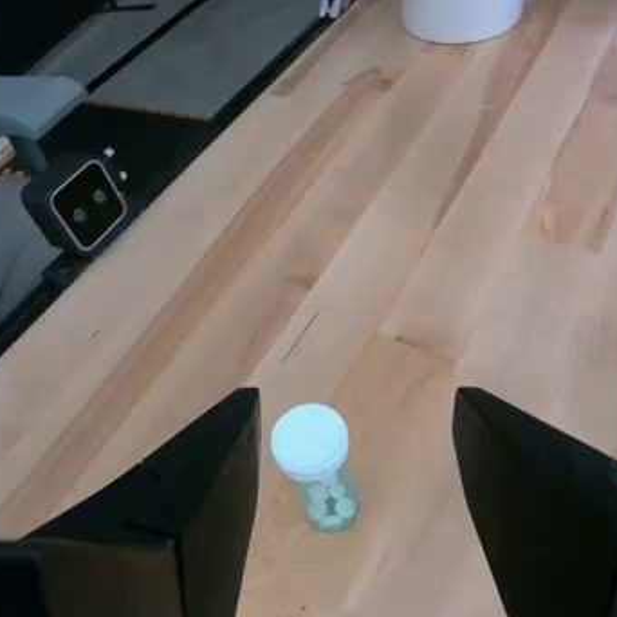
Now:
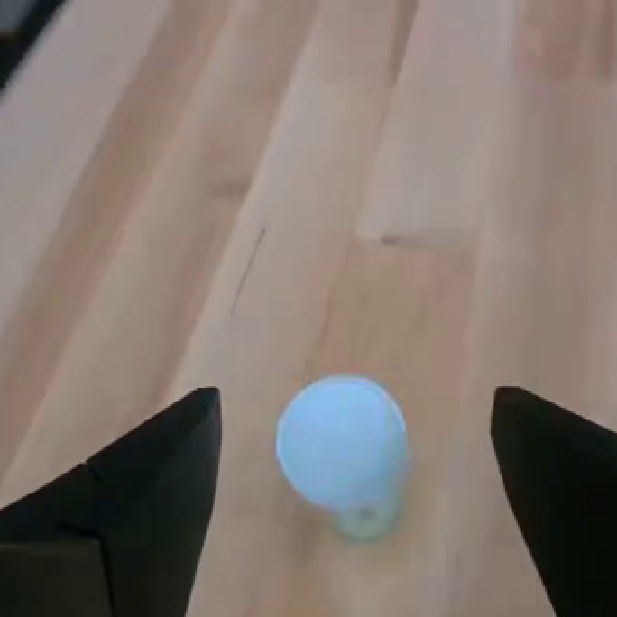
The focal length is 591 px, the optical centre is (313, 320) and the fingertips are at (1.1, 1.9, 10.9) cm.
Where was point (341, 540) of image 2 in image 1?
[309, 524]
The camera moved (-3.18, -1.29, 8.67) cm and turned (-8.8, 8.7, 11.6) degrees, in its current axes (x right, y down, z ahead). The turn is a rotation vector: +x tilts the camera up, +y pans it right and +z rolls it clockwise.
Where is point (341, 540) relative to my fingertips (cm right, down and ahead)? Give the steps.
In image 1: (309, 524)
Lens distortion: small
Corrected for the turn = (309, 524) rotated by (8.8, -8.7, -11.6) degrees = (252, 434)
Shift in y = 434 - 540 = -106 px
Pixels from centre = 434 - 320 = 114 px
Depth = (focal length * move down - pixels from centre * move ahead) / shift = (591 * (-1.29) - 114 * 8.67) / (-106) = (-762.39 - 988.38) / (-106) = -1750.77 / (-106) = 16.5 cm
Right of the camera = (x - centre x) * depth / focal length = (341 - 313) * 16.5 / 591 = 0.8 cm
Down from the camera = (y - centre y) * depth / focal length = (540 - 320) * 16.5 / 591 = 6.1 cm
Offset = (right, down, depth) - fingertips = (0.8, 6.1, 16.5) - (1.1, 1.9, 10.9) = (-0.3, 4.2, 5.6) cm
Between the fingers? no
